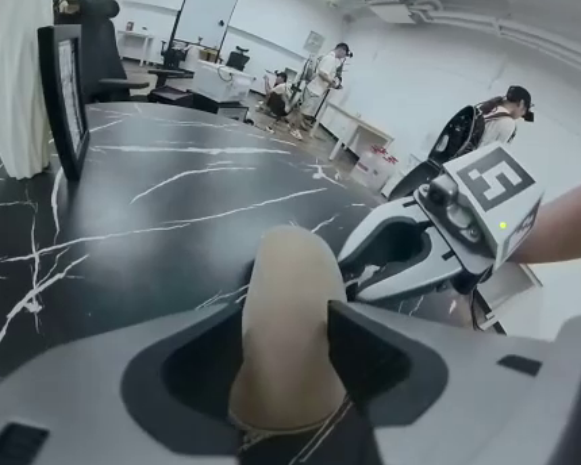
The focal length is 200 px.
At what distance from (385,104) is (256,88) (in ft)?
11.083

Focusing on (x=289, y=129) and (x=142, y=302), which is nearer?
(x=142, y=302)

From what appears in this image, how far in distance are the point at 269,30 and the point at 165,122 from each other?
5.660 metres

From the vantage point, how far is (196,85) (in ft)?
3.949

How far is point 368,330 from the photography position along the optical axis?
0.071 meters

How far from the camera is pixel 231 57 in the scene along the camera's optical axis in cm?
365.1

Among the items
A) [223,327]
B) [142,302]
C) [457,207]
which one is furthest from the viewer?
[457,207]

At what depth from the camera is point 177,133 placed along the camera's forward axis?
0.305 metres

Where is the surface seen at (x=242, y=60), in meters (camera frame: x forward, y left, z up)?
(3.748, 1.135, 4.095)

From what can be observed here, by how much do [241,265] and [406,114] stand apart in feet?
12.564

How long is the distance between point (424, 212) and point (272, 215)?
0.582ft

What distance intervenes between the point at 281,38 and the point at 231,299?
601.1 centimetres

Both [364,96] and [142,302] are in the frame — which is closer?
[142,302]

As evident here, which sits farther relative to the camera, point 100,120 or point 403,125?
point 403,125

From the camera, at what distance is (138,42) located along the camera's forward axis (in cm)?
276.0

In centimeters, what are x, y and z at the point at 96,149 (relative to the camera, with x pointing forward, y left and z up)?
(19.2, 26.0, 10.3)

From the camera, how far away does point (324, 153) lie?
3240 millimetres

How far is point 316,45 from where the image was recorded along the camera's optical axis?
4.001 metres

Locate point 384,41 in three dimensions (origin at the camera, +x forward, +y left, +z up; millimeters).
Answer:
(2919, -2028, 3891)

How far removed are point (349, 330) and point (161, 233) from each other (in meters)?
0.176

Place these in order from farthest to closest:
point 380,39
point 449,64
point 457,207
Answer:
point 380,39, point 449,64, point 457,207

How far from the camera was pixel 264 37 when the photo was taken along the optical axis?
141.66 inches

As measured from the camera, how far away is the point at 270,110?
356.0cm
